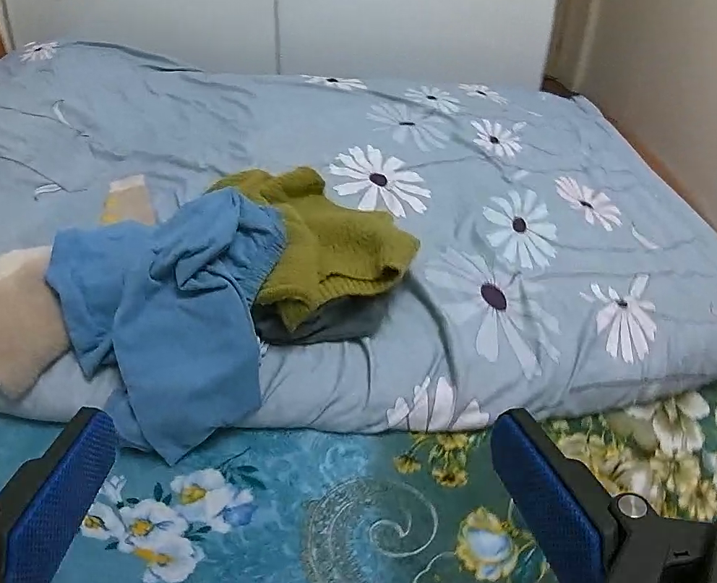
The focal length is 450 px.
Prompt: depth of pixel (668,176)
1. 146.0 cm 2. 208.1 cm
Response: 2

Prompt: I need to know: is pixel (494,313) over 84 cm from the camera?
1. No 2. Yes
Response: 1

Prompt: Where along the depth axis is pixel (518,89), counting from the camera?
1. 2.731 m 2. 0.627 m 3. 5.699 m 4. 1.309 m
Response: 4

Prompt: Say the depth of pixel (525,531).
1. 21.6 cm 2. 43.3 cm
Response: 2

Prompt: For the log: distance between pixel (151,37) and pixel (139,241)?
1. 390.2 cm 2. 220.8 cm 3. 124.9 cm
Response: 3

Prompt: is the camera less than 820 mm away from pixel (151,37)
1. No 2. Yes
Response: 1

